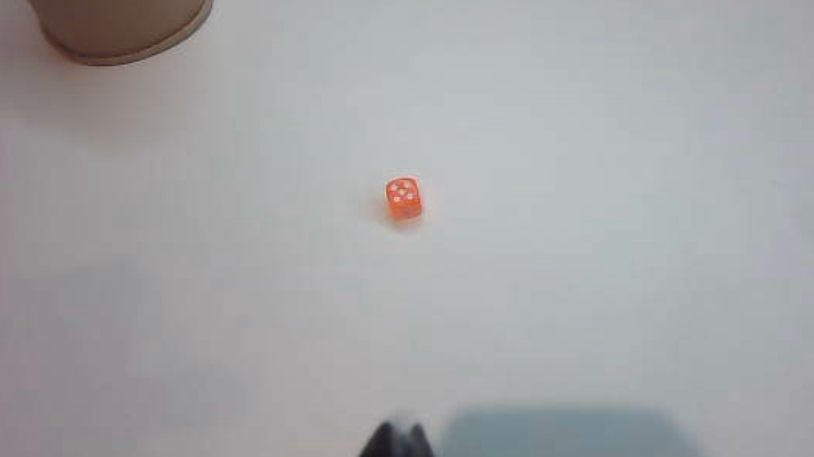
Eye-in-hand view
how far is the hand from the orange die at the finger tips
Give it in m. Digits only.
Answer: 0.168
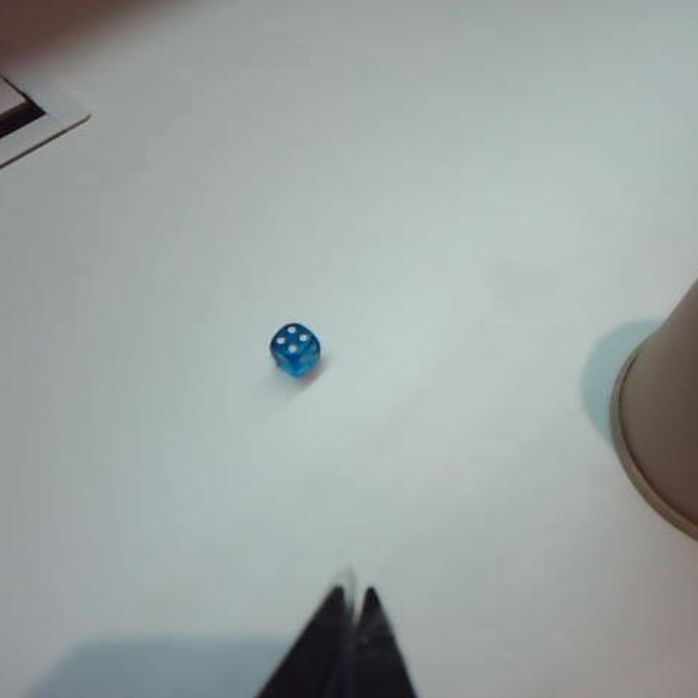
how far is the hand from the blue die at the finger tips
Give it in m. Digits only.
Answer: 0.115
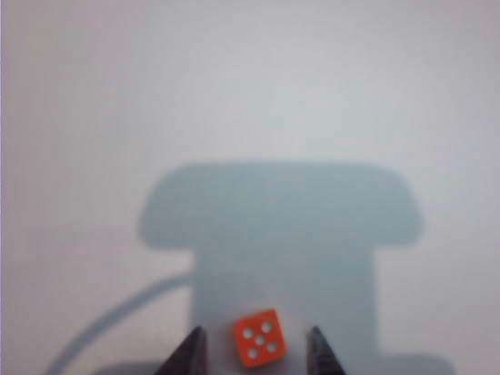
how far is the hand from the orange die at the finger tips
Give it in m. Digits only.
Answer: 0.015
